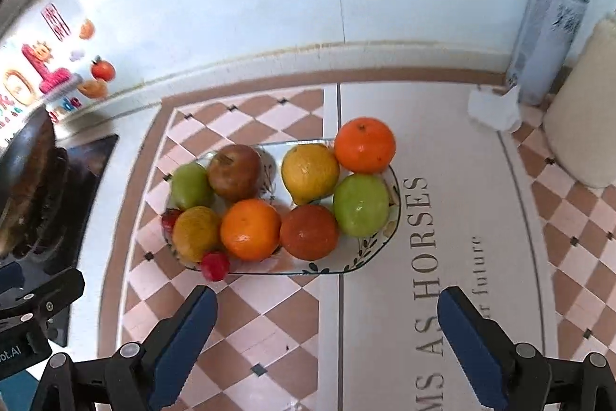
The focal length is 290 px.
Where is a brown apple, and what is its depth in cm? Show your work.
Pixel: (235, 172)
Endpoints: (208, 181), (261, 165)
Size in pixels = √((261 - 208)² + (181 - 165)²) = 55 px
Physical size ≈ 6.1 cm
Depth = focal length × physical size / size in pixels = 290 × 6.1 / 55 = 32.2 cm
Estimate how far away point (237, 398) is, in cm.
25.1
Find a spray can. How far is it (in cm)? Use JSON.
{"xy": [548, 34], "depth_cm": 25.3}
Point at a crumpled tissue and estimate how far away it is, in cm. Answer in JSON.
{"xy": [494, 107], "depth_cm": 35.8}
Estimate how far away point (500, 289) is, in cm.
26.8
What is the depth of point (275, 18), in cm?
35.7
